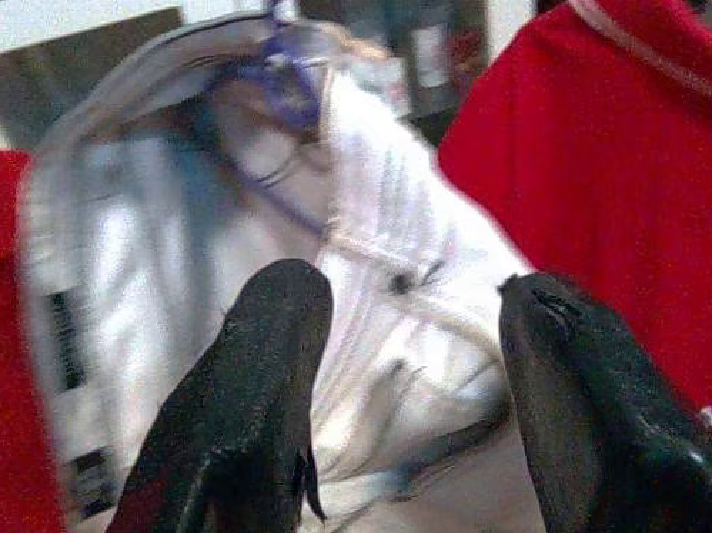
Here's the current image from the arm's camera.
Q: When you look at this picture and think about how far things are from the camera, which would you say is nearer, the spot at pixel 562,312 or the spot at pixel 659,471?
A: The spot at pixel 659,471.
Q: Depth reading at the spot at pixel 608,318?
A: ~0.075 m.
Q: Give the depth of the spot at pixel 171,404 relative to the camera.
A: ~0.068 m.
